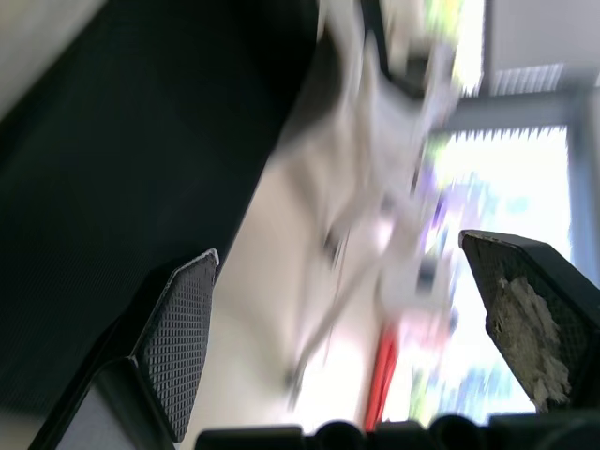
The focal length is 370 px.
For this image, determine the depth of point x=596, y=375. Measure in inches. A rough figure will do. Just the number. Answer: 2
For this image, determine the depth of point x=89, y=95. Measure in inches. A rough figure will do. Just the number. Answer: 4
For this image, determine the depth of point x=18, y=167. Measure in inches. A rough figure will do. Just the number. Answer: 3
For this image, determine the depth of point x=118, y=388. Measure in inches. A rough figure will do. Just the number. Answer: 2
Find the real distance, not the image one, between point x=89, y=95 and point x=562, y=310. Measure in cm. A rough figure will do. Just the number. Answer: 12
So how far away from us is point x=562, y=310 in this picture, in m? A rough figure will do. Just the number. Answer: 0.06
